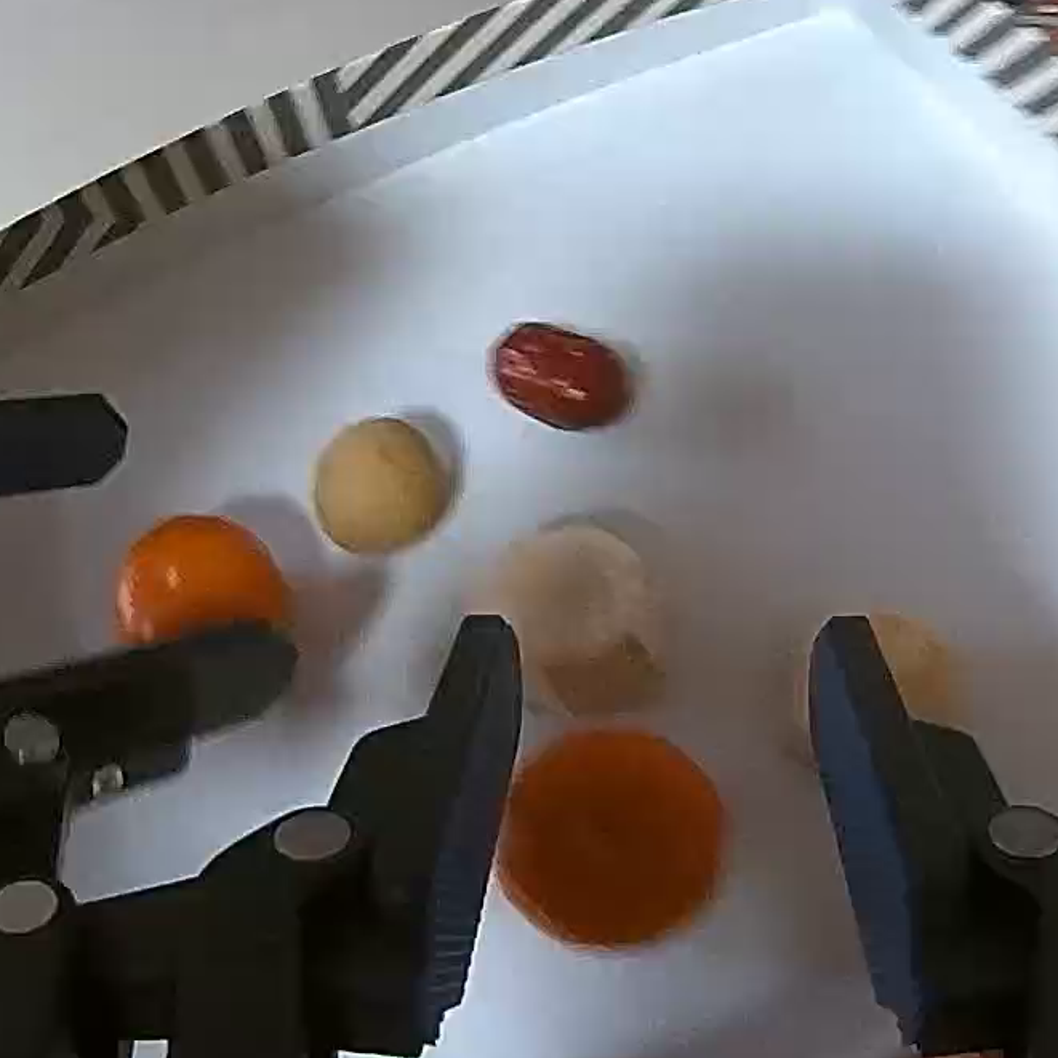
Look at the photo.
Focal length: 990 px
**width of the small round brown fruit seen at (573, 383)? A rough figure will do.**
19 mm

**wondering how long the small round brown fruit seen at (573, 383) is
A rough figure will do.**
28 mm

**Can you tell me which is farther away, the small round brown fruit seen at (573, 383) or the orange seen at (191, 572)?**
the small round brown fruit

